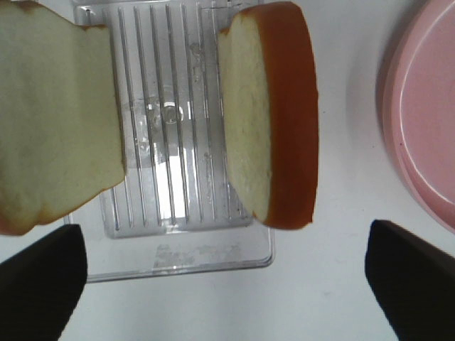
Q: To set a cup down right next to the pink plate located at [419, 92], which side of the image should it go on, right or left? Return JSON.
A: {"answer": "right"}
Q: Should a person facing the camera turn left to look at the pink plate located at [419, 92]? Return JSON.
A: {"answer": "yes"}
